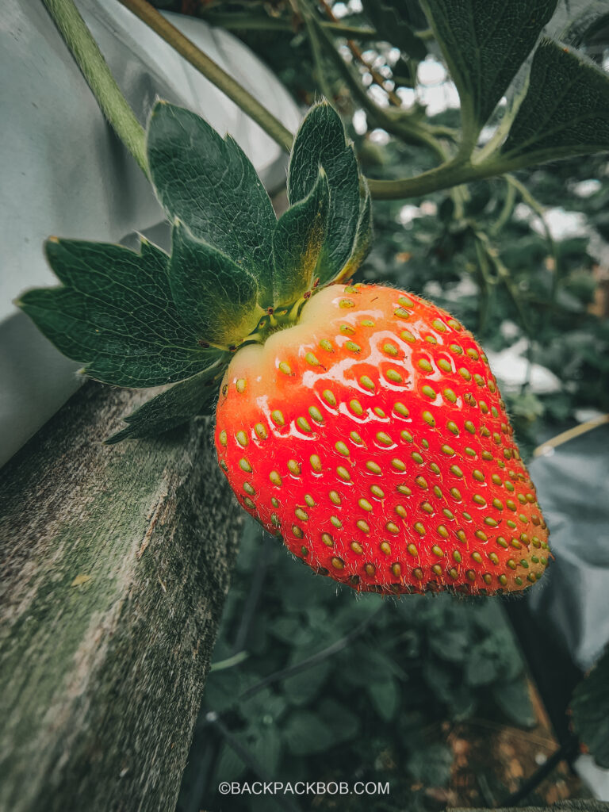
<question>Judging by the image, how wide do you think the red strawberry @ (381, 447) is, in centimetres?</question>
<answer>Approximately 3.6 cm.</answer>
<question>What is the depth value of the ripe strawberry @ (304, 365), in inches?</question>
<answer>Its depth is about 2.0 in.</answer>
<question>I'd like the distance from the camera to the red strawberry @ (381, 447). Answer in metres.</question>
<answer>The red strawberry @ (381, 447) sits about 0.051 m away.</answer>
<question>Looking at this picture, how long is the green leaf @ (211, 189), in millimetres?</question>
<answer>It measures roughly 20 mm.</answer>
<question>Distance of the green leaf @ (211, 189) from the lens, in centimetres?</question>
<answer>It's 4.8 cm away.</answer>
